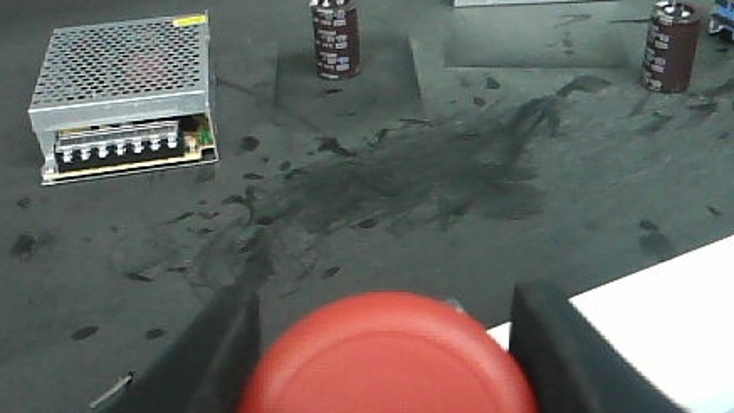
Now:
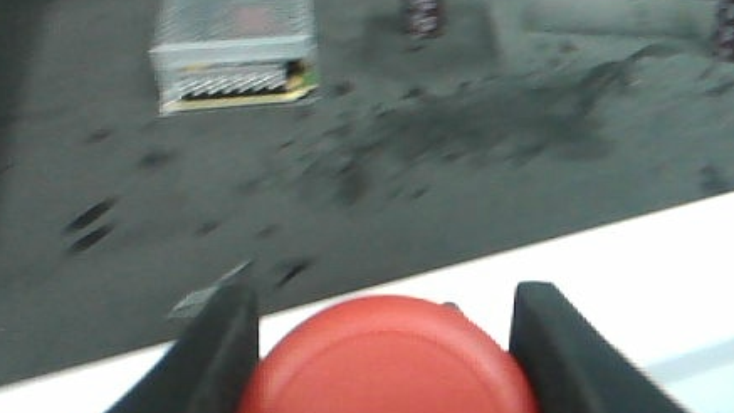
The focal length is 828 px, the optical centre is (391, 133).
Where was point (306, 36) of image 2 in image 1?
[206, 86]
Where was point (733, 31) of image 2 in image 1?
[665, 60]
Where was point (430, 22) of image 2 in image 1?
[344, 62]
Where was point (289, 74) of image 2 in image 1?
[186, 132]
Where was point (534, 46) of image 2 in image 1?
[457, 83]
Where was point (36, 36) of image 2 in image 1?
out of view
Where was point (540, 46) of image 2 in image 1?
[463, 83]
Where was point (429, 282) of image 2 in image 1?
hidden
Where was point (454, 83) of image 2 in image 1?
[371, 131]
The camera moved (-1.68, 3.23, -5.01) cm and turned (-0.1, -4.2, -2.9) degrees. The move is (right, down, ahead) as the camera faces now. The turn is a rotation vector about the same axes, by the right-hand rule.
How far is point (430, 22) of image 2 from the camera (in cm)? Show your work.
In image 1: (344, 62)
Lens distortion: small
With the camera's turn undone = (344, 62) rotated by (0.1, 4.2, 2.9) degrees = (408, 60)
Parallax in y = 60 − 22 = 38 px
Pixels from centre = 60 − 133 = -73 px
Depth = (focal length × move down − pixels from centre × move ahead) ÷ parallax = (828 × 3.23 − (-73) × (-5.01)) ÷ 38 = (2674.44 − 365.73) ÷ 38 = 2308.71 ÷ 38 = 60.8 cm
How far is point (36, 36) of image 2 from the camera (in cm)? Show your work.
In image 1: out of view, so can't triangulate
Estimated depth ≈ 63.2 cm
